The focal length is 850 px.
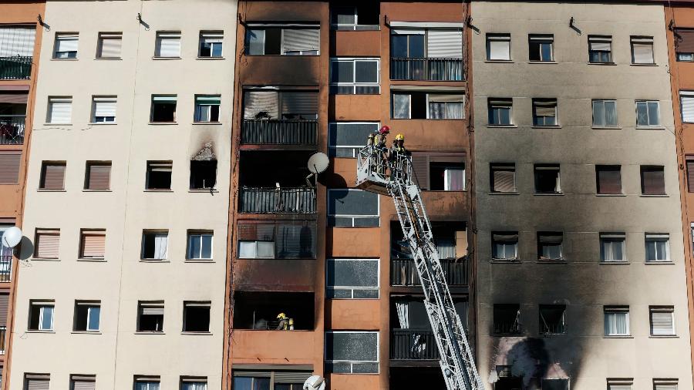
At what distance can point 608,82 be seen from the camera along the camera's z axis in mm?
32562

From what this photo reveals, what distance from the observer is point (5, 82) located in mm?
33094

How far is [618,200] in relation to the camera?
31.4 meters

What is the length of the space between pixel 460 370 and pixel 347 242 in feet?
25.6

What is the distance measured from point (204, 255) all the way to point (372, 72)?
952 cm

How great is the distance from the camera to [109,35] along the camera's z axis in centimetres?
3353

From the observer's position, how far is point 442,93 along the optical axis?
108 feet

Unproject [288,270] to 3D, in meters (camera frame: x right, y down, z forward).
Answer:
(-2.12, 2.76, 30.73)

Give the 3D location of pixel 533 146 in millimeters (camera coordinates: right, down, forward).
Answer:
(7012, -1844, 31828)

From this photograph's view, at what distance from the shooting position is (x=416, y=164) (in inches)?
1246

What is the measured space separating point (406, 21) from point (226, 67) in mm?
7277

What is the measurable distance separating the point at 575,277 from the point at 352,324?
8.29 metres

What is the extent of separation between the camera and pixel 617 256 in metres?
31.1

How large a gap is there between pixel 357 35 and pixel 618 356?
15.5 meters

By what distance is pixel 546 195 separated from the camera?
31.3 m

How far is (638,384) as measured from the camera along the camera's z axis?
98.0 feet

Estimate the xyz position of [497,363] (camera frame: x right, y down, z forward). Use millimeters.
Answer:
(5317, 5942, 29812)

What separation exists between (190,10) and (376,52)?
7.56m
